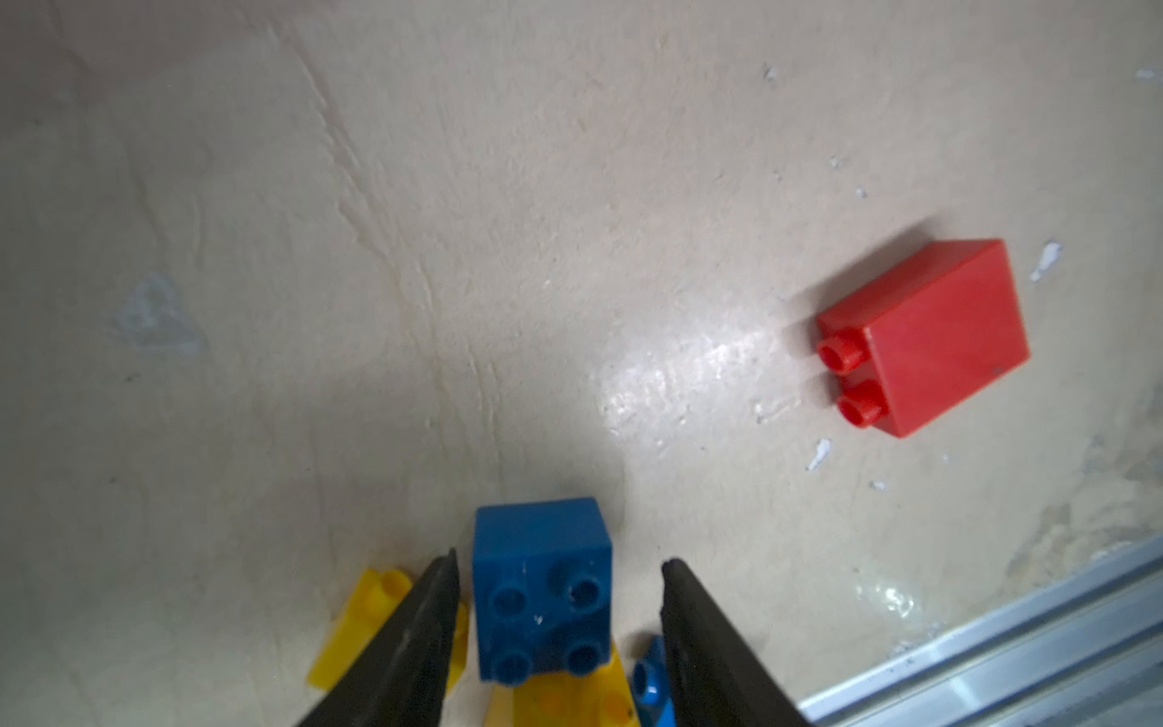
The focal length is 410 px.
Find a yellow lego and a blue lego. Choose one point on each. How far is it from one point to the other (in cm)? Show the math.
Yellow lego: at (555, 700), depth ≈ 9.4 cm
Blue lego: at (543, 551), depth ≈ 9.1 cm
Gap across the image ≈ 3.4 cm
Depth gap = 9.4 − 9.1 = 0.3 cm
Distance = √(gap across the image² + depth gap²) = √(3.4² + 0.3²) = 3.4 cm
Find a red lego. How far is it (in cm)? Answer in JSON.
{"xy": [927, 334], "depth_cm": 9.7}
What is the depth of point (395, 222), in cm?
9.1
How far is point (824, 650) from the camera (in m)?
0.133
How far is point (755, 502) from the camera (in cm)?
11.8
